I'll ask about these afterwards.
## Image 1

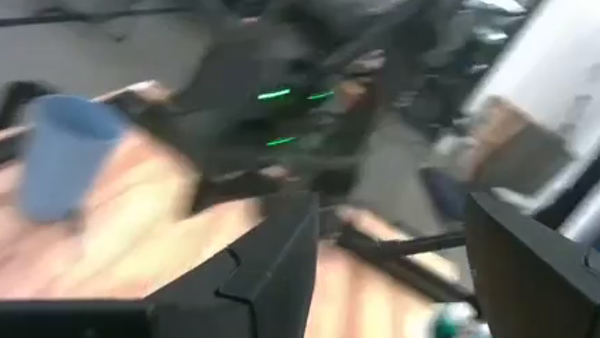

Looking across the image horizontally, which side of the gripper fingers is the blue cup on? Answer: left
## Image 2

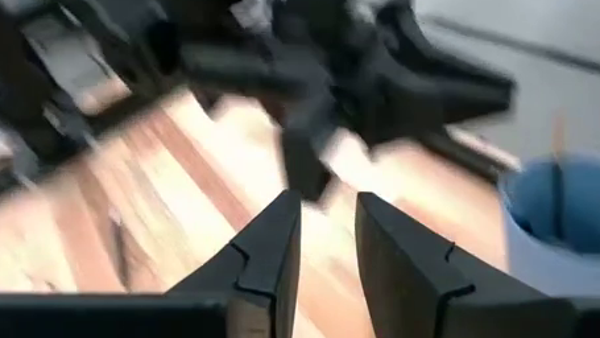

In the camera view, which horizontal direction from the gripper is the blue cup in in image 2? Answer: right
